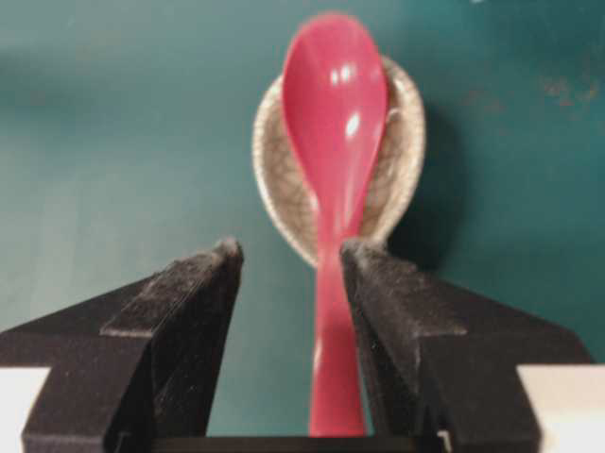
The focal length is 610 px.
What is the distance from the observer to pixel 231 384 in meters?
0.223

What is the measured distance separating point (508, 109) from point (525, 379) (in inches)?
7.26

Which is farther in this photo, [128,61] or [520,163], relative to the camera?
[128,61]

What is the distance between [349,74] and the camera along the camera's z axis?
0.235 metres

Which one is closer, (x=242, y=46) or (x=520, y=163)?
(x=520, y=163)

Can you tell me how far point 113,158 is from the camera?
0.274 metres

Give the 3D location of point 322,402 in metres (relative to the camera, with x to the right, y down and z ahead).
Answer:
(0.007, 0.051, 0.186)

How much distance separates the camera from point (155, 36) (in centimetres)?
29.7

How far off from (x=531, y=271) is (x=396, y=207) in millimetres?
55

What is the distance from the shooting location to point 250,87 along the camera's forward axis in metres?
0.273

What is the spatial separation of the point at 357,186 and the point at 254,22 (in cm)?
11.3

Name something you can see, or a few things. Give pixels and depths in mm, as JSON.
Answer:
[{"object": "spoon", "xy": [333, 122], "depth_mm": 236}]

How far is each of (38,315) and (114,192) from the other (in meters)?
0.060

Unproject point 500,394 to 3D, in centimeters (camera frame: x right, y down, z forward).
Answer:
(2.5, 2.0, 7.7)

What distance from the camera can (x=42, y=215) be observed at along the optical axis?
0.886 feet

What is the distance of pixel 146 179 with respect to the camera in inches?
10.46

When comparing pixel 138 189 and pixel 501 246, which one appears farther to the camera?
pixel 138 189

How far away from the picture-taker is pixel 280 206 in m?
0.226
